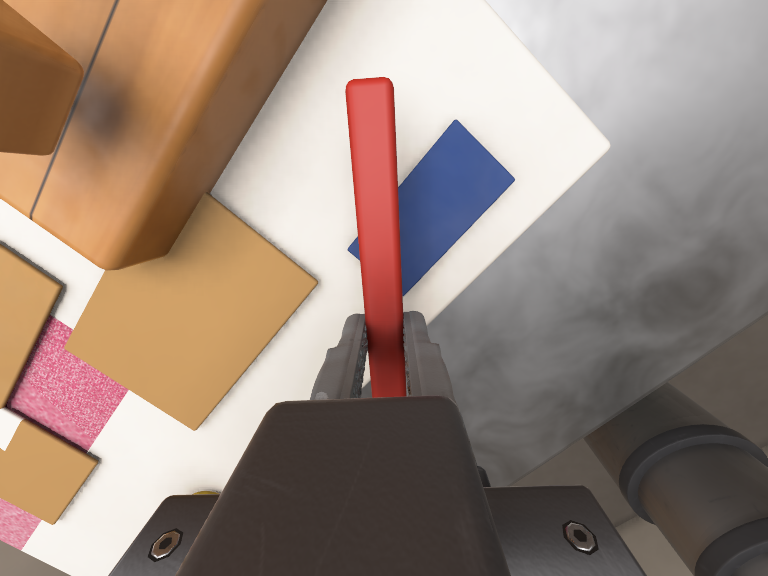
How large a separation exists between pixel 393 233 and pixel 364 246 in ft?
0.049

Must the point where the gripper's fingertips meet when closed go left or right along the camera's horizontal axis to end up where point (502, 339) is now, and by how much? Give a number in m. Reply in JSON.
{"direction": "right", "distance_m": 0.090}

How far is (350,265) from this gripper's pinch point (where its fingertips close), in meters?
0.056

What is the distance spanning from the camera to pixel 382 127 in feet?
0.399

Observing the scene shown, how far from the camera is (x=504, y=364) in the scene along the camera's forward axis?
0.233m

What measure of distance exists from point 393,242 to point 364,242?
0.013m

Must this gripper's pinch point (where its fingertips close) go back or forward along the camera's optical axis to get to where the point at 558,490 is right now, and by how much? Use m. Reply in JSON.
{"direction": "back", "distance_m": 0.114}

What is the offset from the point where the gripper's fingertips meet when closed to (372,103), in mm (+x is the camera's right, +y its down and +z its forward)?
(-6, -96, -48)

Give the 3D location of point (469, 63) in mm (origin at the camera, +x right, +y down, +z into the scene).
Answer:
(46, -122, 161)

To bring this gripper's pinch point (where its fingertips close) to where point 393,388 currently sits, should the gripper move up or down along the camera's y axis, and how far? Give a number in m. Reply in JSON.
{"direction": "down", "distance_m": 0.034}

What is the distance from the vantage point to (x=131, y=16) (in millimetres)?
123

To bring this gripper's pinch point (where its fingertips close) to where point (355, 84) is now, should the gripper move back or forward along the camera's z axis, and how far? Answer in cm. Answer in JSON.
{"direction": "back", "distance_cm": 5.0}

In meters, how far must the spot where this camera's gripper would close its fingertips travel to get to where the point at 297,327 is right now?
0.084

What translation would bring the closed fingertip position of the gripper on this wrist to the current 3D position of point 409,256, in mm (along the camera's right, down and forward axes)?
(16, -42, 25)

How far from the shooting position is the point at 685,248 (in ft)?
0.645

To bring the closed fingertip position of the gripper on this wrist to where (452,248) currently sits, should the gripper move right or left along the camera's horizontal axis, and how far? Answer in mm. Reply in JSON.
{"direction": "right", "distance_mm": 44}

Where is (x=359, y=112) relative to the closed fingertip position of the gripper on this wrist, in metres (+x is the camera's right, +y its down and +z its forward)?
(-0.011, -0.093, -0.047)

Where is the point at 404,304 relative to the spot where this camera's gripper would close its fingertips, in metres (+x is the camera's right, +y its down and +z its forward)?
(0.014, -0.010, 0.041)

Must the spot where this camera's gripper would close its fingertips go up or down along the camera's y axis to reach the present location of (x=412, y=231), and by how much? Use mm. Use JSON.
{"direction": "up", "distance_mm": 57}

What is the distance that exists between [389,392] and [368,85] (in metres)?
0.147
